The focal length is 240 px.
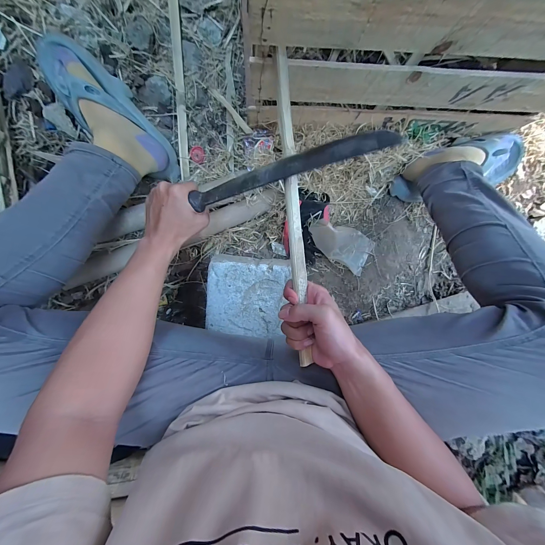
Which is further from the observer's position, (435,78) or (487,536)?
(435,78)

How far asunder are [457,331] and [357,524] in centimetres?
24.8

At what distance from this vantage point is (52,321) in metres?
0.325

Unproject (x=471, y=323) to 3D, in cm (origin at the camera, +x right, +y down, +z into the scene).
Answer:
(25.7, 6.7, 31.4)

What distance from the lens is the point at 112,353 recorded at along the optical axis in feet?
0.886

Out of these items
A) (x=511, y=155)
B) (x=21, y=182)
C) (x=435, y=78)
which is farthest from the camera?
(x=511, y=155)

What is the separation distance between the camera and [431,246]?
0.620m

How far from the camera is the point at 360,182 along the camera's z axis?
0.542 m

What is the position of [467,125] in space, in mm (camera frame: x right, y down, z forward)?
(416, -312, 516)

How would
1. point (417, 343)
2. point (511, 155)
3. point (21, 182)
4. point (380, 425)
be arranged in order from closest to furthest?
point (380, 425), point (417, 343), point (21, 182), point (511, 155)

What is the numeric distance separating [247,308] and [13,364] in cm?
32.6

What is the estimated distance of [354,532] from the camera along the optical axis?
0.176m

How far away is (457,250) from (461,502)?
34.9 centimetres

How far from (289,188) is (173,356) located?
0.280 metres

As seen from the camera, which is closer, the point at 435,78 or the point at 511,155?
the point at 435,78

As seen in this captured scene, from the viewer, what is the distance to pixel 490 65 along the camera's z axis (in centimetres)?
56.5

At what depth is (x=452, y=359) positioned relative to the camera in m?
0.296

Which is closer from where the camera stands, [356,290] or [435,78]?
[435,78]

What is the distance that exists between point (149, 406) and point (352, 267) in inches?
19.02

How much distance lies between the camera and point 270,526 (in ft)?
0.593

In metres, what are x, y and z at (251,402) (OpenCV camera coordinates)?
(-0.028, 0.172, 0.319)

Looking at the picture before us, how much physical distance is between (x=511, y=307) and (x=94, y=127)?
2.334ft

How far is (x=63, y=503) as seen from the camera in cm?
18.1
